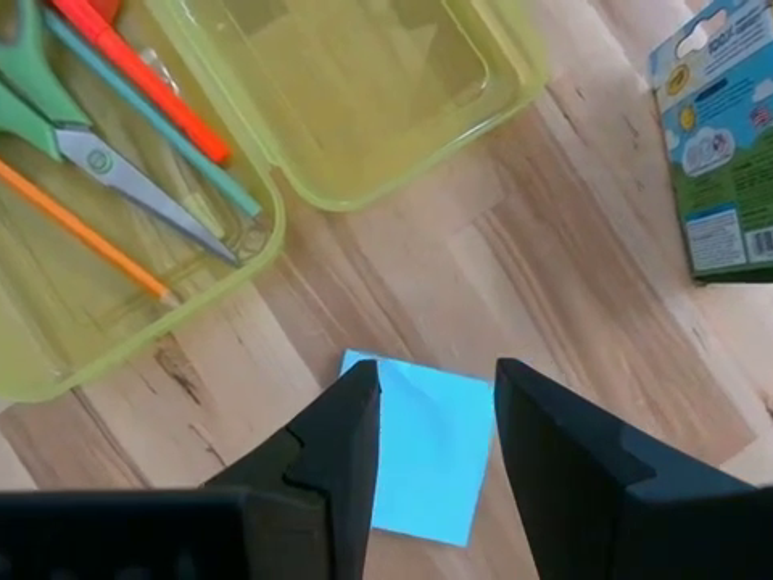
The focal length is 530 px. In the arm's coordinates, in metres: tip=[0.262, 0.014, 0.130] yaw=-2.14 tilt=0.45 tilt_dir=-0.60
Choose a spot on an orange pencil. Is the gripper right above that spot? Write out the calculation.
Orange pencil: at (23, 186)
Where the gripper would land: (408, 358)
Offset right in the picture: about -0.176 m
Offset up in the picture: about 0.078 m
Picture right, in the arm's axes = (cos(yaw), sin(yaw)) = (cos(-2.14), sin(-2.14)) = (-0.539, -0.842)
Picture up, in the arm's axes = (-sin(yaw), cos(yaw)) = (0.842, -0.539)
Move = offset right * picture right + offset up * picture up = -0.176 * (-0.539, -0.842) + 0.078 * (0.842, -0.539) = (0.161, 0.106) m
New position = tip + move = (0.262, 0.014) + (0.161, 0.106) = (0.423, 0.120) m
Distance to move = sqrt(0.161^2 + 0.106^2) = 0.193 m
Lined up (within 0.02 m)? 0.193 >= 0.02, so no
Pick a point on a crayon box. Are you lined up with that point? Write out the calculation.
Crayon box: at (764, 136)
Where the gripper would land: (408, 358)
Offset right in the picture: about 0.136 m
Offset up in the picture: about 0.088 m
Picture right, in the arm's axes = (cos(yaw), sin(yaw)) = (cos(-2.14), sin(-2.14)) = (-0.539, -0.842)
Picture up, in the arm's axes = (-sin(yaw), cos(yaw)) = (0.842, -0.539)
Move = offset right * picture right + offset up * picture up = 0.136 * (-0.539, -0.842) + 0.088 * (0.842, -0.539) = (0.001, -0.162) m
New position = tip + move = (0.262, 0.014) + (0.001, -0.162) = (0.263, -0.148) m
Distance to move = sqrt(0.001^2 + (-0.162)^2) = 0.162 m
Lined up (within 0.02 m)? 0.162 >= 0.02, so no
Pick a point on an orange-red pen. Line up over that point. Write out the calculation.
Orange-red pen: at (176, 108)
Where the gripper would land: (408, 358)
Offset right in the picture: about -0.108 m
Offset up in the picture: about 0.115 m
Picture right, in the arm's axes = (cos(yaw), sin(yaw)) = (cos(-2.14), sin(-2.14)) = (-0.539, -0.842)
Picture up, in the arm's axes = (-sin(yaw), cos(yaw)) = (0.842, -0.539)
Move = offset right * picture right + offset up * picture up = -0.108 * (-0.539, -0.842) + 0.115 * (0.842, -0.539) = (0.155, 0.029) m
New position = tip + move = (0.262, 0.014) + (0.155, 0.029) = (0.417, 0.043) m
Distance to move = sqrt(0.155^2 + 0.029^2) = 0.158 m
Lined up to begin with (within 0.02 m)? 0.158 >= 0.02, so no
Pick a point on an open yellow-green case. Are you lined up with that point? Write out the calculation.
Open yellow-green case: at (81, 306)
Where the gripper would land: (408, 358)
Offset right in the picture: about -0.153 m
Offset up in the picture: about 0.024 m
Picture right, in the arm's axes = (cos(yaw), sin(yaw)) = (cos(-2.14), sin(-2.14)) = (-0.539, -0.842)
Picture up, in the arm's axes = (-sin(yaw), cos(yaw)) = (0.842, -0.539)
Move = offset right * picture right + offset up * picture up = -0.153 * (-0.539, -0.842) + 0.024 * (0.842, -0.539) = (0.103, 0.116) m
New position = tip + move = (0.262, 0.014) + (0.103, 0.116) = (0.365, 0.130) m
Distance to move = sqrt(0.103^2 + 0.116^2) = 0.155 m
Lined up (within 0.02 m)? 0.155 >= 0.02, so no
